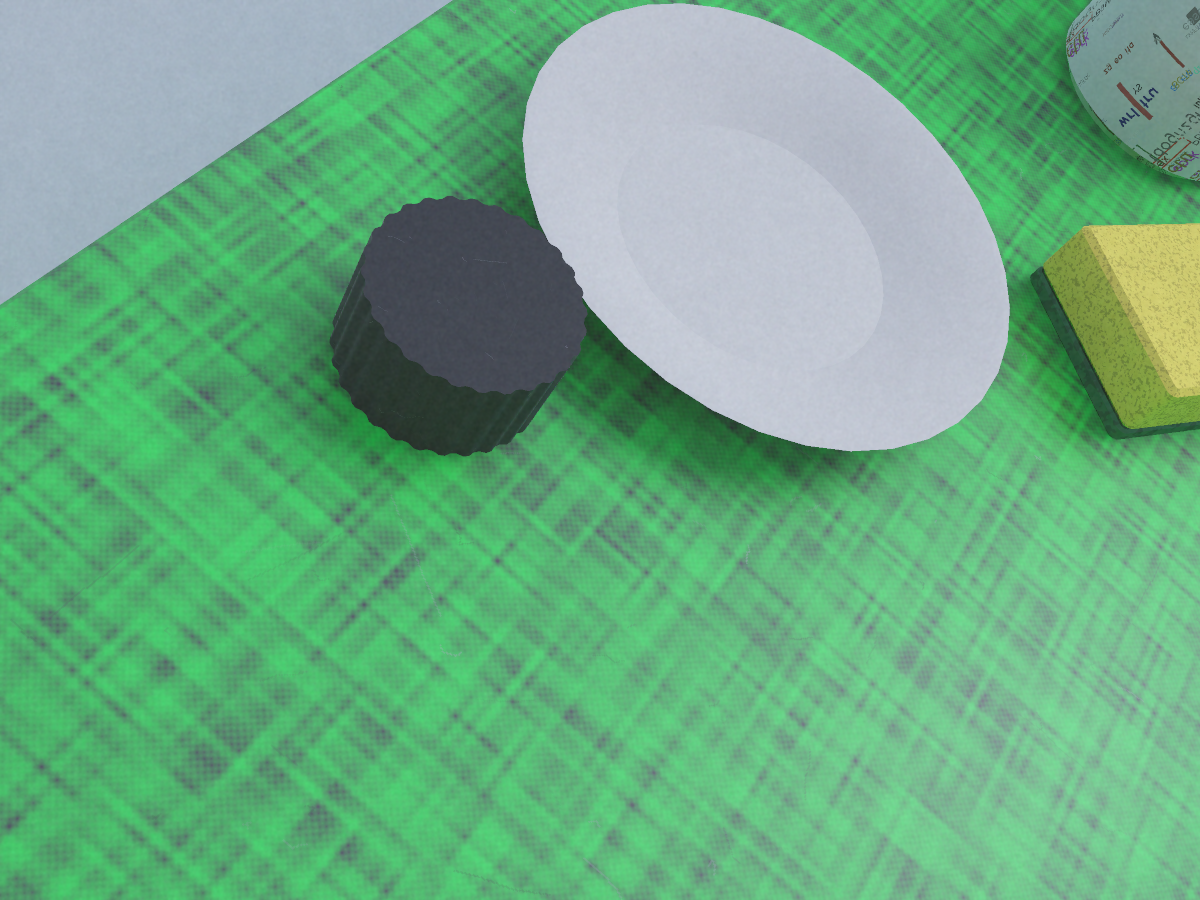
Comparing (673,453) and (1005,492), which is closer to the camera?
(673,453)

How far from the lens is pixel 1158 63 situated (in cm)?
51.5

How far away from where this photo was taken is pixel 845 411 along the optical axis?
0.40 metres

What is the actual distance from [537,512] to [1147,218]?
0.979 feet

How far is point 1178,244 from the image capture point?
477 millimetres

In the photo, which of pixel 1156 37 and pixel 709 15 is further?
pixel 1156 37

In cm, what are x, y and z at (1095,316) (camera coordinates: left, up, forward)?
(-16.1, 4.3, 46.0)

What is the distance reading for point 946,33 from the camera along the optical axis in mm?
537

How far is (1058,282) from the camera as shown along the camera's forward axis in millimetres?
472

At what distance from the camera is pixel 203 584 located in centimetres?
31.4

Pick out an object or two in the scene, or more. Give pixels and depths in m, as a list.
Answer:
- cap (456,325): 0.338 m

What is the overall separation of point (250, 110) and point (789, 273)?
90.6 cm

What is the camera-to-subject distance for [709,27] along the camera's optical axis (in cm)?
45.3

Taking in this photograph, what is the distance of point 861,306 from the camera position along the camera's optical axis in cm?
43.8

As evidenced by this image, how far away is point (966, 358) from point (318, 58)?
99.3 centimetres

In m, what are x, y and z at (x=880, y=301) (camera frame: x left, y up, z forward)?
(-0.088, 0.046, 0.443)

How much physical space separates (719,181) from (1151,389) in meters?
0.15

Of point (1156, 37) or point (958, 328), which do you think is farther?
point (1156, 37)
